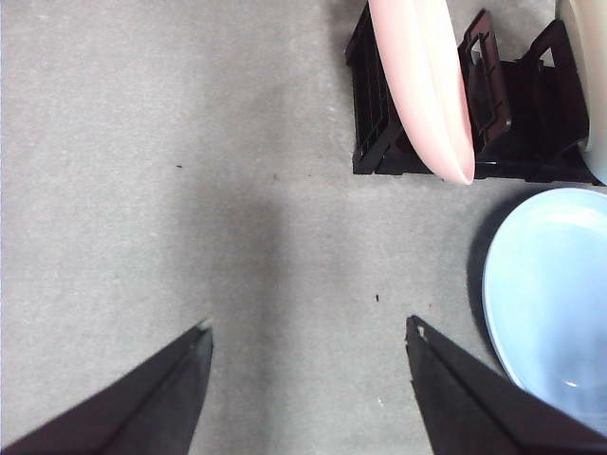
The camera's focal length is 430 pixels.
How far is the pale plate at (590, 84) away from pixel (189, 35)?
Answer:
30.6 cm.
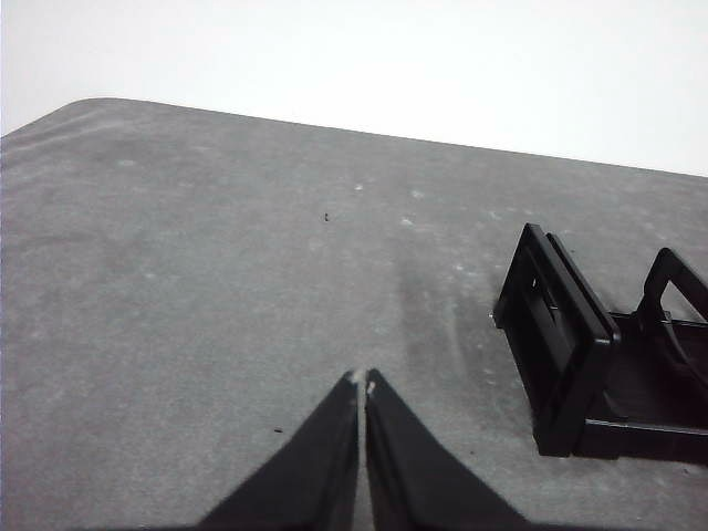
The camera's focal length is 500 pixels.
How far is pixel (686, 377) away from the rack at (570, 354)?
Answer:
11.6 cm.
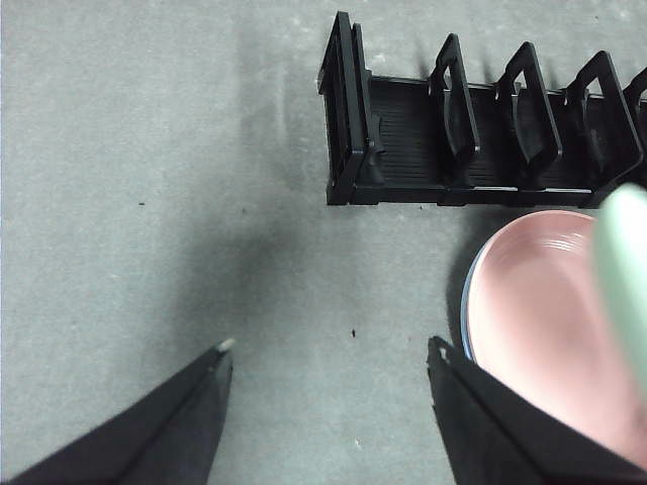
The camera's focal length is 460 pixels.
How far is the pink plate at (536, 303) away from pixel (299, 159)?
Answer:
22.3 cm.
